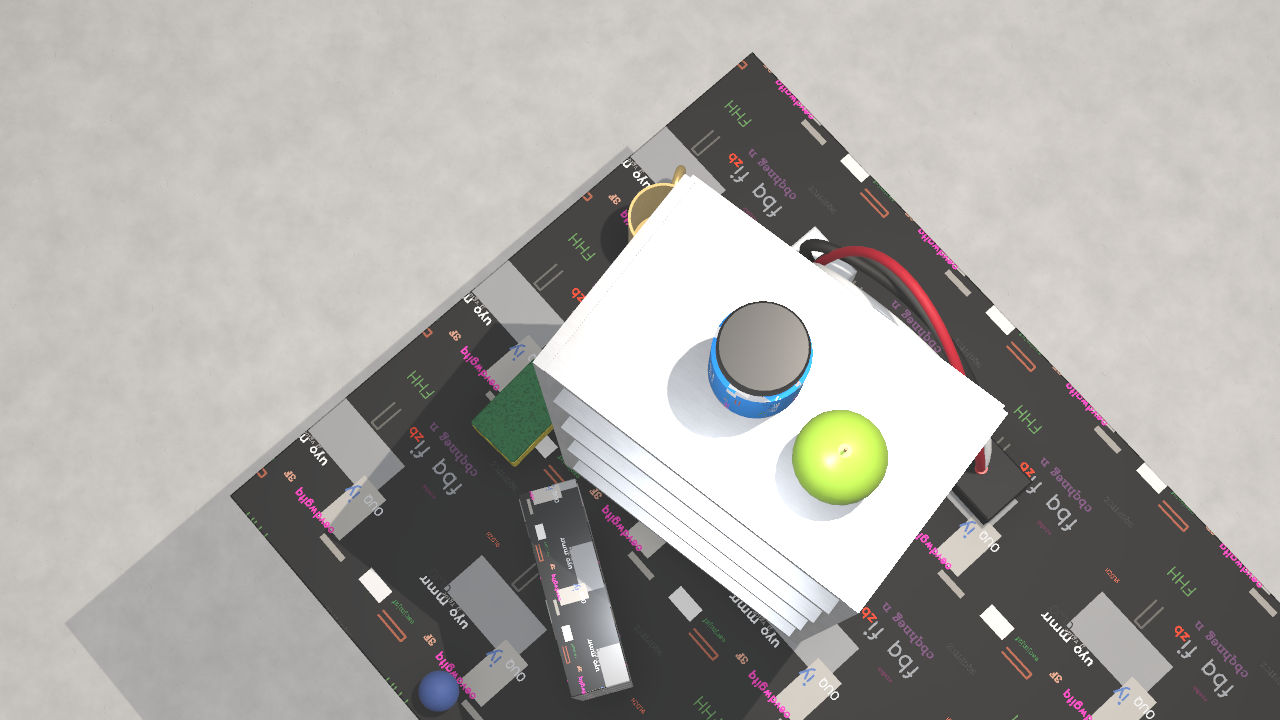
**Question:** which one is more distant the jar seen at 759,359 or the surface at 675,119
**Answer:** That would be the surface at 675,119.

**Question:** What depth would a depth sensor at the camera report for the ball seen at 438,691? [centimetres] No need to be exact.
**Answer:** Around 181 cm.

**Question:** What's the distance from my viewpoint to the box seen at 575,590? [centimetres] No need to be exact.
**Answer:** The camera is 157 cm from the box seen at 575,590.

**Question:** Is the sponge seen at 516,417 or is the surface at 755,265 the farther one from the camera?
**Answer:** The farther one is the sponge seen at 516,417.

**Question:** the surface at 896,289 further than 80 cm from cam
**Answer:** Yes

